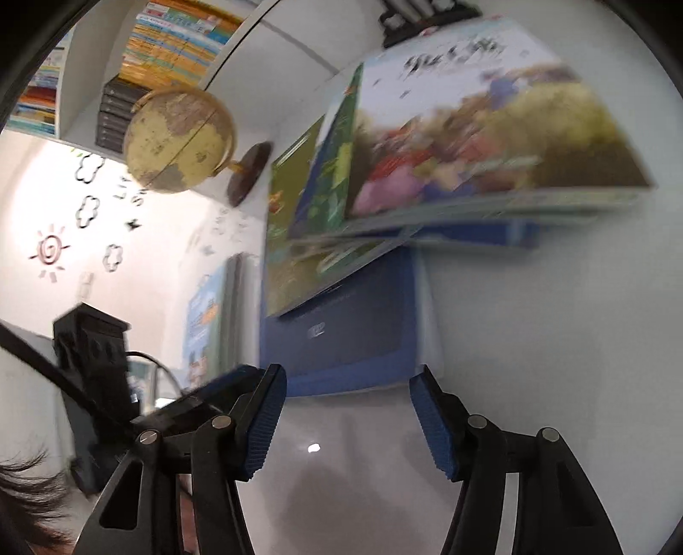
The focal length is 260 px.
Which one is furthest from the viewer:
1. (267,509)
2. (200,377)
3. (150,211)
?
(150,211)

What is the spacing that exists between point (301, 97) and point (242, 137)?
0.535ft

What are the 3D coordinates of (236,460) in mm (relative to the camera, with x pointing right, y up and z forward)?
(-32, -46, 62)

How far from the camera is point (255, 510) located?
0.632 ft

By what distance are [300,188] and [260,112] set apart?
0.326 meters

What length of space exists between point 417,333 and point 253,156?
0.419 metres

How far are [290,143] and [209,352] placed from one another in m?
0.311

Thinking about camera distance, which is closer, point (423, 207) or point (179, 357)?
point (423, 207)

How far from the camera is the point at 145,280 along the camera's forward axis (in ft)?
4.243

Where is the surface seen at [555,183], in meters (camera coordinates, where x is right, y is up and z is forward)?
(0.084, 0.047, 0.072)

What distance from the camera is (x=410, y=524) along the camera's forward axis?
0.102 m

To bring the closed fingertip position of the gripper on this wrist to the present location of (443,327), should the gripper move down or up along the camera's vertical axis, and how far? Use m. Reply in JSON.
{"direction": "up", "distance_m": 0.024}

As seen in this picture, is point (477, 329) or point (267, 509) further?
point (267, 509)

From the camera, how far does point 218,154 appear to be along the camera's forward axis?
1.096ft

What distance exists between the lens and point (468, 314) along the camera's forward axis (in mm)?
115

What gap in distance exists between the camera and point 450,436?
0.067 meters

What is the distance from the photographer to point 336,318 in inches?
6.74

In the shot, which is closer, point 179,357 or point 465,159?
point 465,159

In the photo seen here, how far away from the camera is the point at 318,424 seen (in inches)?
6.53

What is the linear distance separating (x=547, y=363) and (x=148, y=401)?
1985 mm

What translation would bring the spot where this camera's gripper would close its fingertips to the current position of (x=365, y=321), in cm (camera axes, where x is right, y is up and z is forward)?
(1.1, 2.5, 2.5)

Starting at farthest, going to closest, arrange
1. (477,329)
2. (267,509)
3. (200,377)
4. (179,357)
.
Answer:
(179,357) > (200,377) > (267,509) > (477,329)

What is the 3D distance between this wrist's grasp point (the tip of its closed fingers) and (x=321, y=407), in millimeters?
54

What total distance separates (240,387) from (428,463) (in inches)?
4.40

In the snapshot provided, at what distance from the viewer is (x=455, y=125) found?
105 millimetres

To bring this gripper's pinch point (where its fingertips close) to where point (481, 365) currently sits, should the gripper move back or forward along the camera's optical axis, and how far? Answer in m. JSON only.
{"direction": "back", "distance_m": 0.024}

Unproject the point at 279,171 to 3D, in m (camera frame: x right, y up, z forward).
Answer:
(-0.078, 0.156, 0.280)
